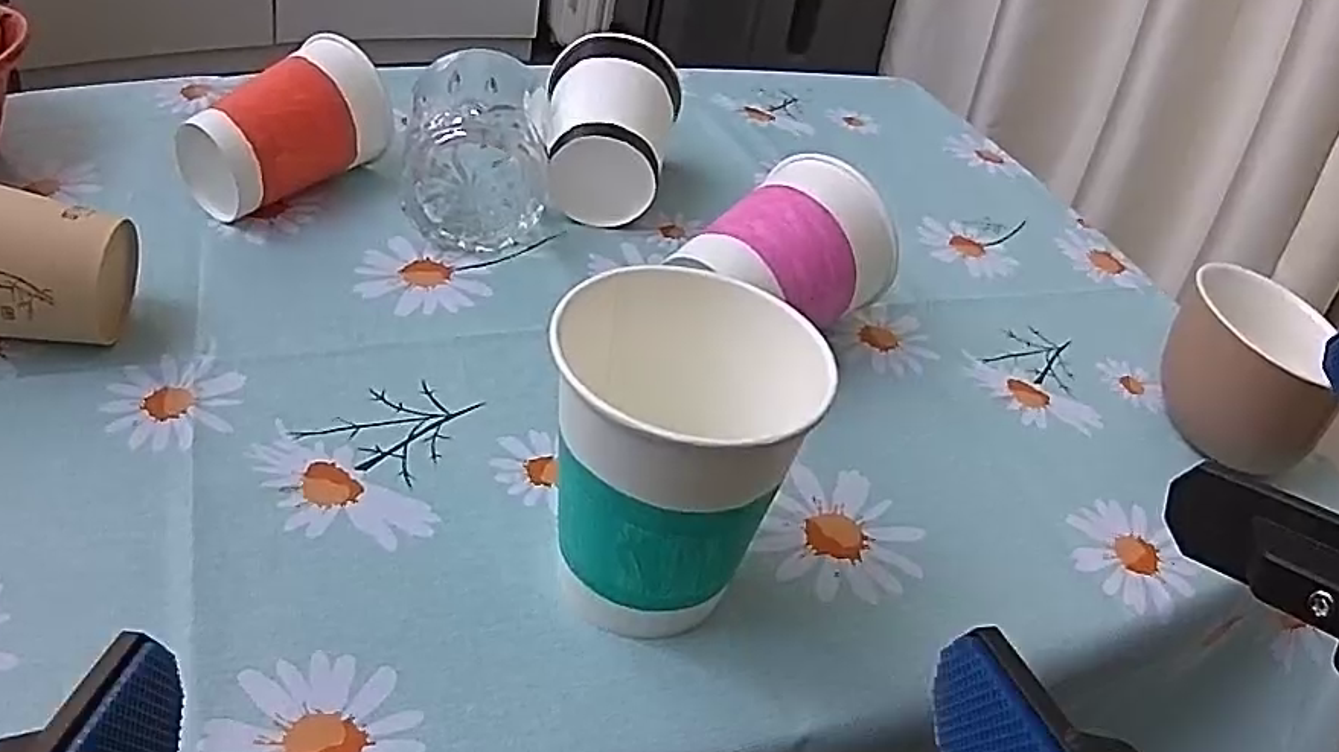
Prompt: Is the green-sleeved paper cup at column 690, row 382 less than 80 mm wide from edge to edge?
Response: yes

Prompt: To end up at the orange-sleeved cup at column 300, row 121, does the green-sleeved paper cup at column 690, row 382 have to move farther from the camera or closer to it?
Response: farther

Prompt: Which way across the photo must the orange-sleeved cup at column 300, row 121 be dragged so that it reaches the green-sleeved paper cup at column 690, row 382? Answer right or left.
Response: right

Prompt: Considering only the image's vertical axis, to reach the orange-sleeved cup at column 300, row 121, which way does the green-sleeved paper cup at column 690, row 382 need to move?
Response: up

